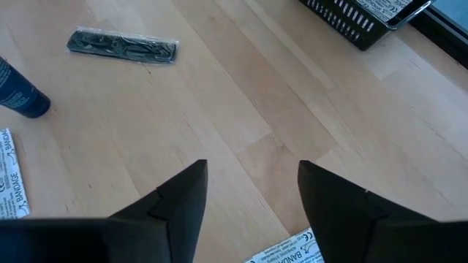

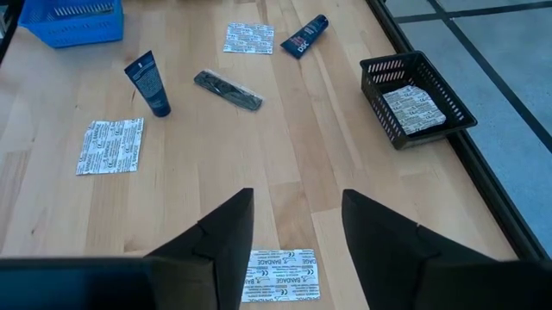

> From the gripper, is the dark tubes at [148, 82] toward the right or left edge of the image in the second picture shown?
Left
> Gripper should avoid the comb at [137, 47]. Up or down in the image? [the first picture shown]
Down
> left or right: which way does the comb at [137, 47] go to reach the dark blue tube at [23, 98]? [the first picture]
Left
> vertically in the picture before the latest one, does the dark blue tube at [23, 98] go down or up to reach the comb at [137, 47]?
Up
